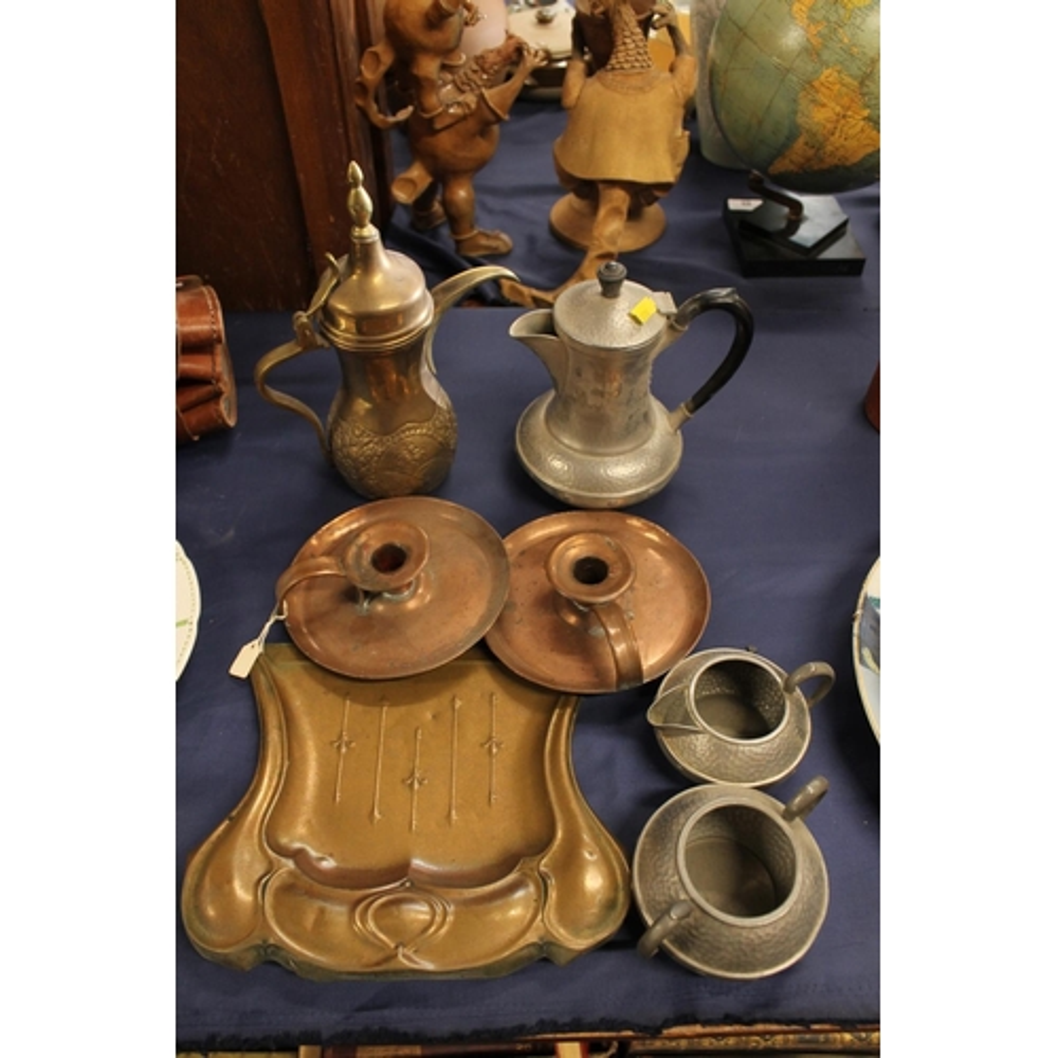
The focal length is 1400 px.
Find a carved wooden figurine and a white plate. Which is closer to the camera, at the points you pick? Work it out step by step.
Carved wooden figurine: at (453, 136), depth ≈ 122.3 cm
White plate: at (870, 646), depth ≈ 97.0 cm
Depths: 97.0 < 122.3
Closer to the camera: white plate
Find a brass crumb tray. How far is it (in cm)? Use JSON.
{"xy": [407, 830], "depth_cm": 90.9}
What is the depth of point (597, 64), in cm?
123.0
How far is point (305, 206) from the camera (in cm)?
118.2
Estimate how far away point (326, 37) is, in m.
1.09
